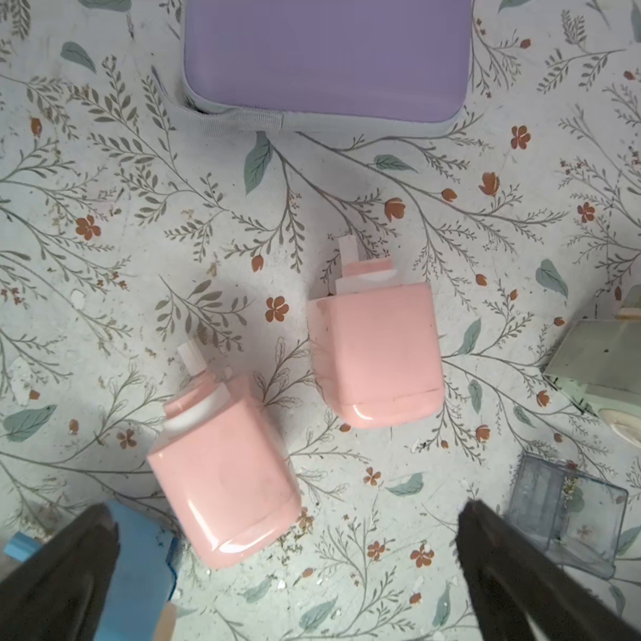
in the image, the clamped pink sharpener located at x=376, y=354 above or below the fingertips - Above.
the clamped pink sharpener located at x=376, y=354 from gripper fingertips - 8.7 centimeters.
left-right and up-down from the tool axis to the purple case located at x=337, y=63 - Right by 2.3 centimeters; up by 11.6 centimeters.
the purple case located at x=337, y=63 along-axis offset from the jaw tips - 17.1 centimeters.
